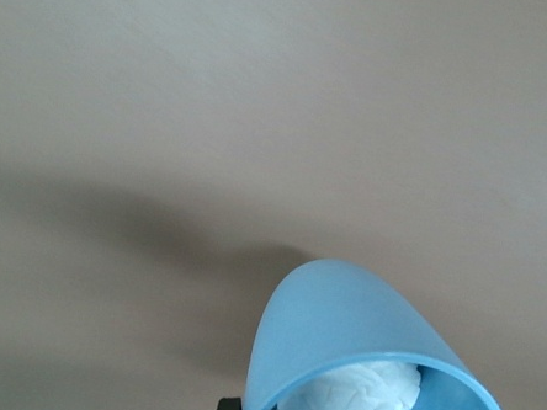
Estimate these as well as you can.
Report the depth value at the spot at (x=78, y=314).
29 centimeters
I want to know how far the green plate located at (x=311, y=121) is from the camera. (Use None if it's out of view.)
None
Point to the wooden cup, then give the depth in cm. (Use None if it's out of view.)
None
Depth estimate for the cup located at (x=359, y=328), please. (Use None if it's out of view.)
15 centimeters
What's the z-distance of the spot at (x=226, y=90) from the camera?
28 centimeters
